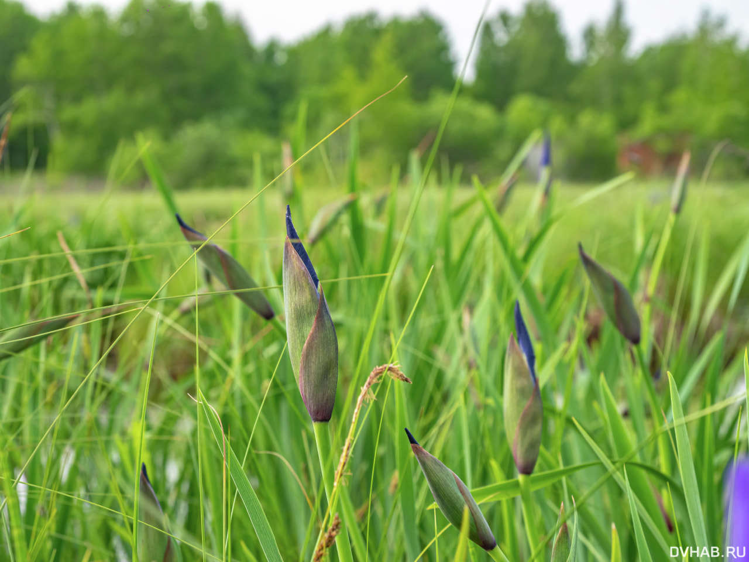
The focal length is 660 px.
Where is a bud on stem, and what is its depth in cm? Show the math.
Pixel: (452, 497)
Edges: (406, 429), (492, 549)
Apparent span = sqrt((492 - 406)**2 + (549 - 429)**2) = 148 px
Real span ~ 5.2 cm
Depth = focal length * real span / apparent span = 660 * 5.2 / 148 = 23.2 cm
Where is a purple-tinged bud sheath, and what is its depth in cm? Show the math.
Pixel: (309, 329)
Edges: (288, 206), (325, 421)
Apparent span = sqrt((325 - 288)**2 + (421 - 206)**2) = 218 px
Real span ~ 7.6 cm
Depth = focal length * real span / apparent span = 660 * 7.6 / 218 = 23.0 cm
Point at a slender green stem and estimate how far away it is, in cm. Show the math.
Pixel: (655, 280)
Edges: (647, 355), (669, 213)
Apparent span = sqrt((669 - 647)**2 + (355 - 213)**2) = 144 px
Real span ~ 9.6 cm
Depth = focal length * real span / apparent span = 660 * 9.6 / 144 = 44.0 cm
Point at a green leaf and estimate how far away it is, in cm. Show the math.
Pixel: (623, 450)
Edges: (601, 375), (665, 538)
Apparent span = sqrt((665 - 601)**2 + (538 - 375)**2) = 175 px
Real span ~ 9.1 cm
Depth = focal length * real span / apparent span = 660 * 9.1 / 175 = 34.3 cm
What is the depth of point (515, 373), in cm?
26.1
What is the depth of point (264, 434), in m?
0.459
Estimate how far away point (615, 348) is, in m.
0.490
